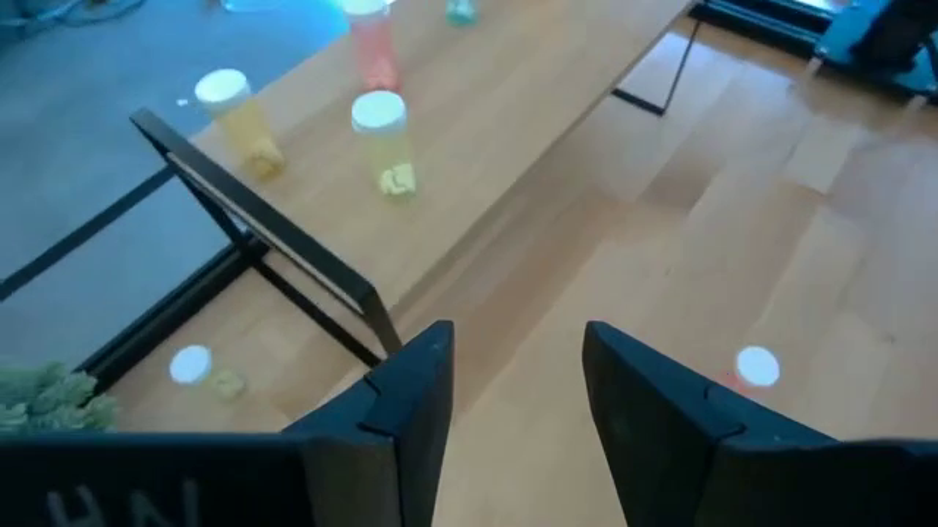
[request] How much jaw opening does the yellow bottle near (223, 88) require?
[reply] 2.3cm
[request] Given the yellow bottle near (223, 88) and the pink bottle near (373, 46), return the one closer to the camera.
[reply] the yellow bottle
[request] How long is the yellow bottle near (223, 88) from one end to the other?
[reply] 6.6cm
